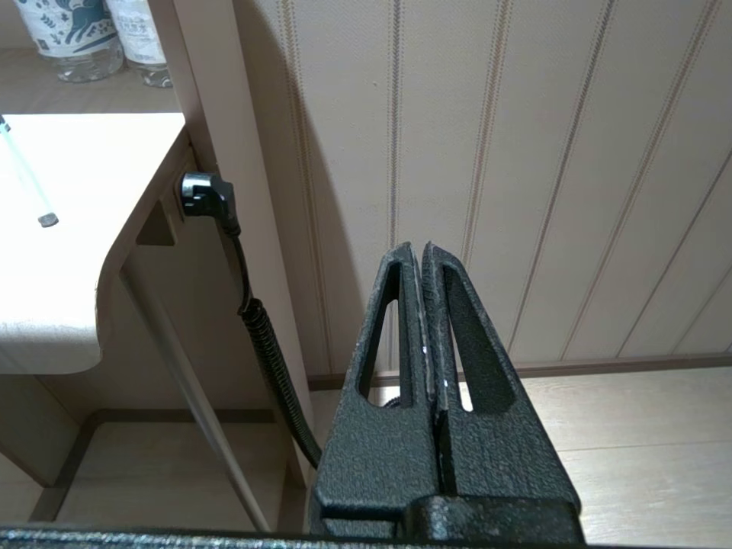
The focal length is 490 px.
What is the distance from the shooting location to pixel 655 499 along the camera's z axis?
4.174 feet

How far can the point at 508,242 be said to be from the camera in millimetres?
1008

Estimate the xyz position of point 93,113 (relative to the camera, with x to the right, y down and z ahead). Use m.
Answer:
(-0.252, -0.149, 0.459)

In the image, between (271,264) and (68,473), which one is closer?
(271,264)

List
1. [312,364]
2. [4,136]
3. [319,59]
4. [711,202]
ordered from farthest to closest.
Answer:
[312,364] > [711,202] > [319,59] > [4,136]

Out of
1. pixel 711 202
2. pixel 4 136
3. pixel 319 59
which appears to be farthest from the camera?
pixel 711 202

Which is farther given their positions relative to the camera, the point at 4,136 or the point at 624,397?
the point at 624,397

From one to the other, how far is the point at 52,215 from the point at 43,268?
0.167 feet

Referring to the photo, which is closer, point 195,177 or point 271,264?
point 195,177

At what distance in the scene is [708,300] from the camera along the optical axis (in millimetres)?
1238

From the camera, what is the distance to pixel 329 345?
1283 mm

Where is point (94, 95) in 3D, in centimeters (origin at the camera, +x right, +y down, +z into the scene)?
(-26.5, -17.5, 48.5)

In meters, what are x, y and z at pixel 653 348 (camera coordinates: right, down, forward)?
(0.838, 0.214, 1.416)

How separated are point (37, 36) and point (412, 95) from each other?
1.512 ft

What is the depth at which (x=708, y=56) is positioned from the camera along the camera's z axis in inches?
27.70

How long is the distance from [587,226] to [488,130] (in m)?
0.35

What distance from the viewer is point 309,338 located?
1.25 m

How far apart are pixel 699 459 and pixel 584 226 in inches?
33.49

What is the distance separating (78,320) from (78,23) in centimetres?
32.7

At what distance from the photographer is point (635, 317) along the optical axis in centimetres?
128.0

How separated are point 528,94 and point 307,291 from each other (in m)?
0.60

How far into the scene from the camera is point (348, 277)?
1067 millimetres

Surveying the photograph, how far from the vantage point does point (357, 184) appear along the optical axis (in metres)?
0.86
